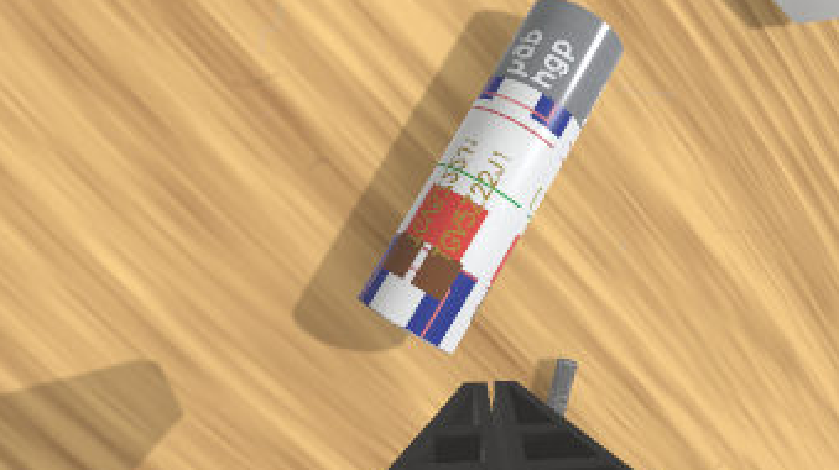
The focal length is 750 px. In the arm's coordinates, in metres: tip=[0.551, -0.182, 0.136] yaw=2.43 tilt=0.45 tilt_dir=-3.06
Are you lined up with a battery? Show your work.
Battery: pixel (493, 174)
Spot straight below the gripper: (374, 323)
Offset right in the image ~ 0.017 m
Offset up in the image ~ 0.031 m
Image right, in the arm's axes = (cos(yaw), sin(yaw)) = (cos(2.43), sin(2.43)) = (-0.757, 0.653)
Image up, in the arm's axes = (-sin(yaw), cos(yaw)) = (-0.653, -0.757)
Move = offset right * image right + offset up * image up = 0.017 * (-0.757, 0.653) + 0.031 * (-0.653, -0.757) = (-0.033, -0.012) m
New position = tip + move = (0.551, -0.182) + (-0.033, -0.012) = (0.518, -0.194) m
Length of the move = sqrt((-0.033)**2 + (-0.012)**2) = 0.035 m
Lined up (within 0.02 m)? 0.035 >= 0.02, so no
